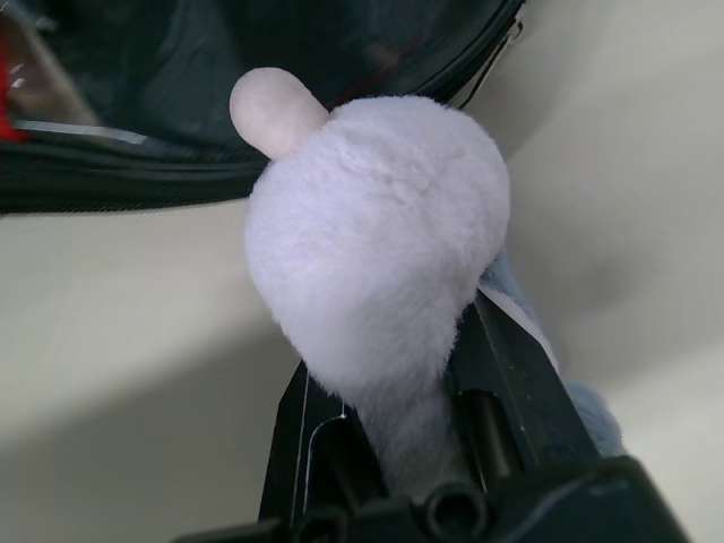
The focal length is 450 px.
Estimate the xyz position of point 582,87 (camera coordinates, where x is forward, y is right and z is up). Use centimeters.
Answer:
(13.7, 7.0, 5.7)

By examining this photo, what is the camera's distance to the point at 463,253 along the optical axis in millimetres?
67

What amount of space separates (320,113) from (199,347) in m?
0.080

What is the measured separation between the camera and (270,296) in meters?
0.067

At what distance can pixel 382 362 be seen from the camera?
0.207ft

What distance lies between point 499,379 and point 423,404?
0.037 feet

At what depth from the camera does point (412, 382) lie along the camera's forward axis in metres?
0.064

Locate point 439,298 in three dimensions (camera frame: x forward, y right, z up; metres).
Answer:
(0.065, 0.012, -0.004)

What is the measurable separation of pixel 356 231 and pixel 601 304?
0.371 ft

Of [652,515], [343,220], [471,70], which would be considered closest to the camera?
[652,515]

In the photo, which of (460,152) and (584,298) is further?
(584,298)

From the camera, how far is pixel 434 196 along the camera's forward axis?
6.6 cm

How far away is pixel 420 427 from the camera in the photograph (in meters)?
0.065

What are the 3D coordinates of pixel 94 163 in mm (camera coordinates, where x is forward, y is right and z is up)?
(111, -66, 27)

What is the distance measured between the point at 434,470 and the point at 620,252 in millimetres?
115

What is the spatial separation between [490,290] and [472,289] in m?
0.015

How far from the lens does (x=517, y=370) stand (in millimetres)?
63

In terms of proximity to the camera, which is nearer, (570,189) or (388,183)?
(388,183)

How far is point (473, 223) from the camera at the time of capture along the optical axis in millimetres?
68

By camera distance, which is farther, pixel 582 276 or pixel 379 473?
pixel 582 276

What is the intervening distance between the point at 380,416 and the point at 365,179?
0.035 meters

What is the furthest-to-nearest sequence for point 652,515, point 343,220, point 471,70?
point 471,70
point 343,220
point 652,515

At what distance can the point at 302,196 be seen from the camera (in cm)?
6.6
